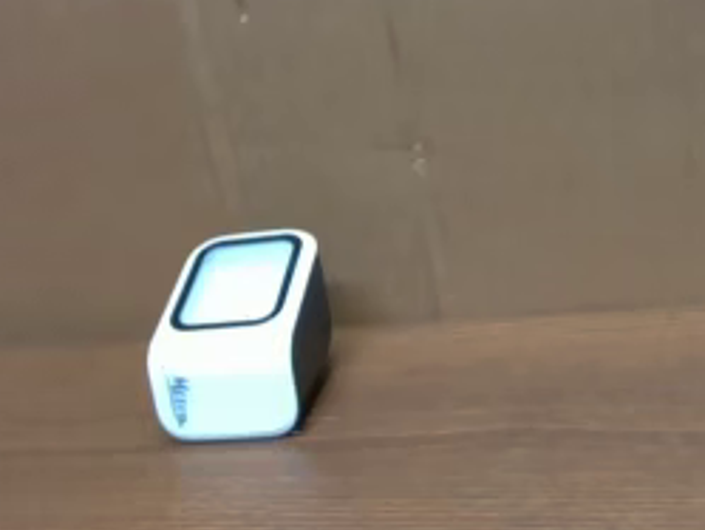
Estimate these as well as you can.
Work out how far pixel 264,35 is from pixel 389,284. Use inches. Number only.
7.5
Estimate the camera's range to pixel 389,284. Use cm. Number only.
67.0
